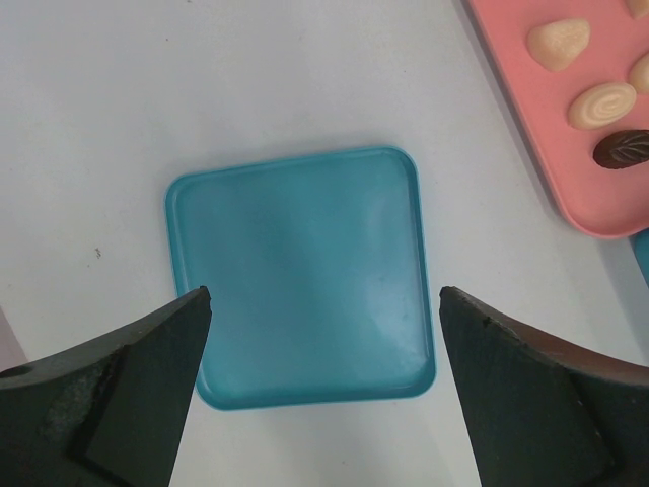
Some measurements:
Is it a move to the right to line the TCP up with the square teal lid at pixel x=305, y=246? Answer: No.
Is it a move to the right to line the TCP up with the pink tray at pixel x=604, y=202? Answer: Yes.
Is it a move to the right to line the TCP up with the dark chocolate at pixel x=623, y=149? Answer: Yes.
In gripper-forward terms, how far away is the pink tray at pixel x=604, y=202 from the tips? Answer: Close to 12 centimeters.
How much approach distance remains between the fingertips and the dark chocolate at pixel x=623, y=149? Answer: That'd be 13 centimeters.
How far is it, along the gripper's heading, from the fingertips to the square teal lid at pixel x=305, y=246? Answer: 11 centimeters ahead.
